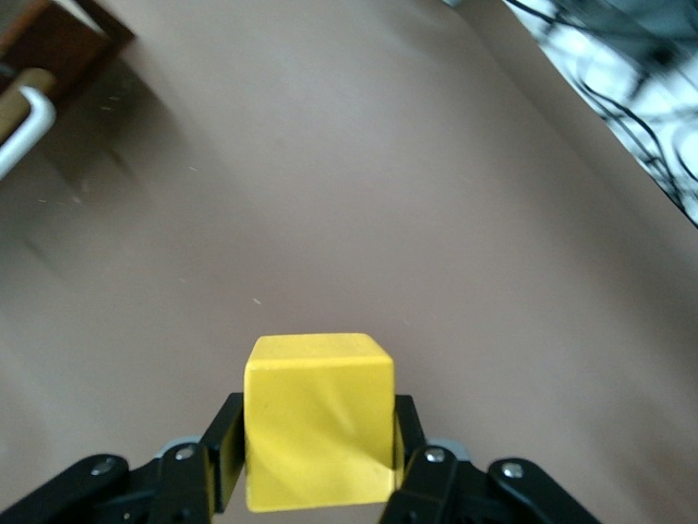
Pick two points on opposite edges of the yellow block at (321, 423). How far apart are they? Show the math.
Real size ≈ 4.9 cm
Endpoints: (244, 423), (393, 423)
Size in pixels = 393 − 244 = 149 px
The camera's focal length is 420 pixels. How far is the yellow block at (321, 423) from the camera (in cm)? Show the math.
Depth = focal length × real size / size in pixels = 420 × 4.9 / 149 = 13.8 cm
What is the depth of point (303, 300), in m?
0.54
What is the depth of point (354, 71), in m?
0.51
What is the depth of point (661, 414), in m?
0.50
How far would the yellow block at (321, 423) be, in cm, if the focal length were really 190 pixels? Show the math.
Depth = focal length × real size / size in pixels = 190 × 4.9 / 149 = 6.2 cm
